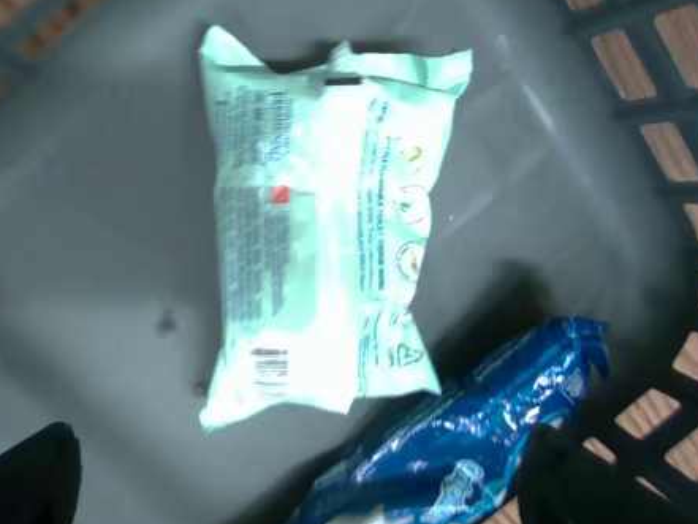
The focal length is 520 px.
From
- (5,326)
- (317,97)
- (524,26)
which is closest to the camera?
(317,97)

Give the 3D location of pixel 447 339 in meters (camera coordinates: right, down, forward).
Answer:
(0.039, 0.031, 0.213)

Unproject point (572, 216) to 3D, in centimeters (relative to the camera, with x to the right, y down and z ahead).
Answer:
(8.7, -1.8, 21.3)

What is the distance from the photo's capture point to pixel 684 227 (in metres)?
0.204

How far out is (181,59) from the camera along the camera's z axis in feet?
0.567

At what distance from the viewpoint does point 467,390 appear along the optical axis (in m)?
0.189

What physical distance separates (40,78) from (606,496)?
0.189 metres

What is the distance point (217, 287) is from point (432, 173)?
0.089 metres

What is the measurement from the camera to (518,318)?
0.715 ft

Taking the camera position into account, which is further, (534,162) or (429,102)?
(534,162)

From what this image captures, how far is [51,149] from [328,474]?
158 millimetres

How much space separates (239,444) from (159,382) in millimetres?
40

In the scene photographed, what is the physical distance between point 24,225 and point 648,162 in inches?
8.93

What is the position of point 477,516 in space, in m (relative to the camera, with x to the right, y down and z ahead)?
(0.045, 0.090, 0.185)

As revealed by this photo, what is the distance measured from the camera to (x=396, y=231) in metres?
0.162

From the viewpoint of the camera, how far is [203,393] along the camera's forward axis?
196mm

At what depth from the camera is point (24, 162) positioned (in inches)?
6.57

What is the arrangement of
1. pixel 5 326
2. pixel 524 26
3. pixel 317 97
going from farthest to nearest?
pixel 524 26 → pixel 5 326 → pixel 317 97

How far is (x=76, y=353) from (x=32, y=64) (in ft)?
0.338

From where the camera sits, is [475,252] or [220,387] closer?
[220,387]

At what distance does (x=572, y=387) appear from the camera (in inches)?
7.48

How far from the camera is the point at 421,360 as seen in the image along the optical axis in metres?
0.178
